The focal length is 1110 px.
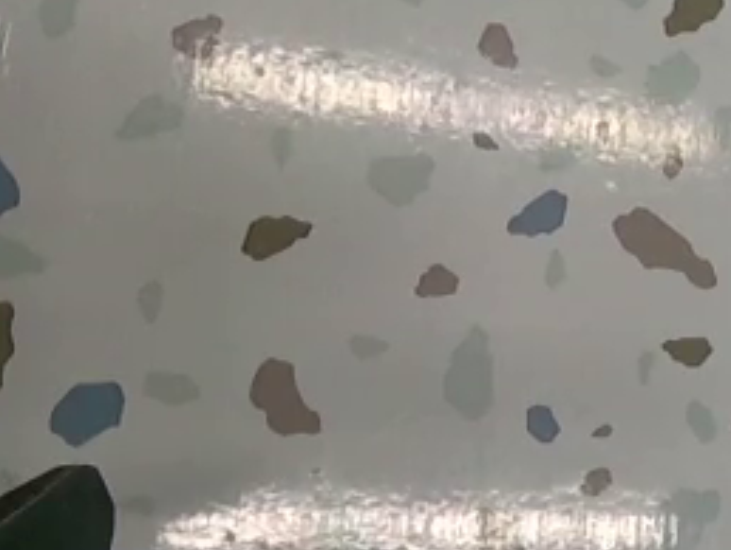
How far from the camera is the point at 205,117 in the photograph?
240mm

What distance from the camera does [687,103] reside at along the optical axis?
26.3 cm

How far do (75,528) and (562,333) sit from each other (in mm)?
146

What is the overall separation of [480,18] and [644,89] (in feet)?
0.144

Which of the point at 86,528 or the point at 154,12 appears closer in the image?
the point at 86,528

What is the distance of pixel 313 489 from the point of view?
24.8 centimetres

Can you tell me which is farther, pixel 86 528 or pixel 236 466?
pixel 236 466

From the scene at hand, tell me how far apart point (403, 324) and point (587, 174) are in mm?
57

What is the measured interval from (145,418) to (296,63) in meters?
0.082

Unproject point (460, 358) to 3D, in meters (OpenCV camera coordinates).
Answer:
(0.022, 0.019, 0.254)

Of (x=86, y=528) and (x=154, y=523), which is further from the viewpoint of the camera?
(x=154, y=523)

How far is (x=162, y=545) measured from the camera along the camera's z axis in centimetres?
24.2

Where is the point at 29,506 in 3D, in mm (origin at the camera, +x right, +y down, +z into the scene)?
(-38, 26, 129)

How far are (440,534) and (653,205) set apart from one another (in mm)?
93

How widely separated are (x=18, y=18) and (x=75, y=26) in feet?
0.035

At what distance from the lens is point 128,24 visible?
23.5cm

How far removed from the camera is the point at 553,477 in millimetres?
260

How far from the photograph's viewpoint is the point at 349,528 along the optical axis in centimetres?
25.0

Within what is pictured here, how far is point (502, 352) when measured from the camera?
10.08 inches

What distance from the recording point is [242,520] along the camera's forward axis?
0.804 ft

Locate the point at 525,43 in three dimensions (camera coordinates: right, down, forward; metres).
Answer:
(0.037, -0.053, 0.254)
